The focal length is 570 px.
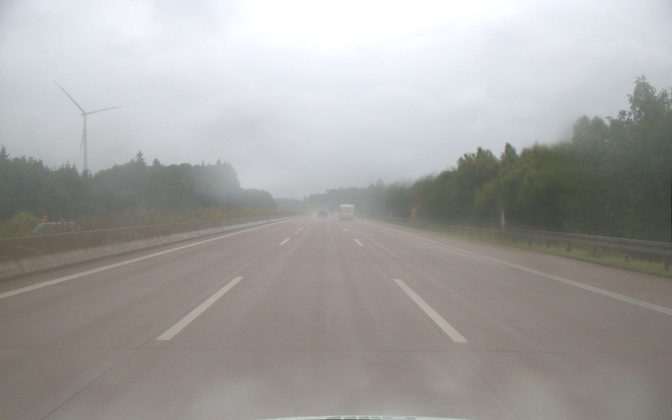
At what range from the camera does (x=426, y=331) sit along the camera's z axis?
7.12 meters

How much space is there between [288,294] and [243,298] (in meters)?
0.93

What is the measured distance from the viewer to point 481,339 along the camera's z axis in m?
6.69

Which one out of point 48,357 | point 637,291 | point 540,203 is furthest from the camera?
point 540,203

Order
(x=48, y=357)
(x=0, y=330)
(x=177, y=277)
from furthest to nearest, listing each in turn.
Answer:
(x=177, y=277), (x=0, y=330), (x=48, y=357)

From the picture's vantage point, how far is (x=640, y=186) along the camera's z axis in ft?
145

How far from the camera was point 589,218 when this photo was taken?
5081 centimetres

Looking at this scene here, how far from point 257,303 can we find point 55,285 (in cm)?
453

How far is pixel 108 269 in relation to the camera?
14048 millimetres

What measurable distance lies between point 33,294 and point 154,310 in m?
3.27

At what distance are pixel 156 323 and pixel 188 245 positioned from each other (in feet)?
51.3

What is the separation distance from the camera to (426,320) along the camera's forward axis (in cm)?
778

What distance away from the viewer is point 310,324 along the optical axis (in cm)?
756

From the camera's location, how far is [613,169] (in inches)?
1807

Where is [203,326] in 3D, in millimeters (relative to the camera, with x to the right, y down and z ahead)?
(-1787, 1484, 7335)

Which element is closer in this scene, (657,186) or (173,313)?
(173,313)

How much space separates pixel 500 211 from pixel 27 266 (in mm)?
21972

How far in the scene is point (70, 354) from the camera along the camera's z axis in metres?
5.98

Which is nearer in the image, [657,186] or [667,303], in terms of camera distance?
[667,303]

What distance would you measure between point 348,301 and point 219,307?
2.12 metres

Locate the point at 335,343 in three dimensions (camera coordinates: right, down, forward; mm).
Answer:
(-72, 1461, 6305)

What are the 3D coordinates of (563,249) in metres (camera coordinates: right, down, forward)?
(8.31, 1.51, 21.14)
